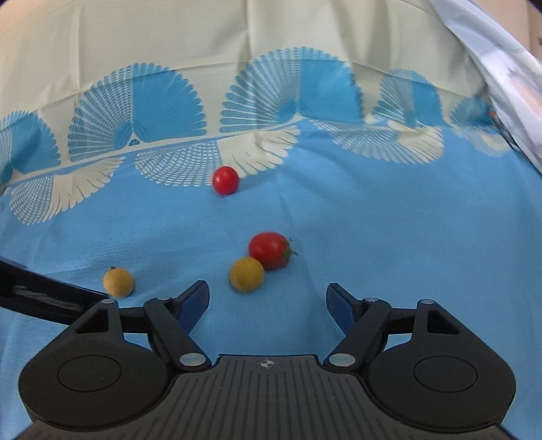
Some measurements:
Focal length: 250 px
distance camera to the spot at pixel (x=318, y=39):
349 mm
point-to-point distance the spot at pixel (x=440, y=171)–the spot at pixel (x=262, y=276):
305 mm
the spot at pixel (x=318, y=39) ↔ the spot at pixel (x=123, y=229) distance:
425 mm
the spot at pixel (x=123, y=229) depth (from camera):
238 mm
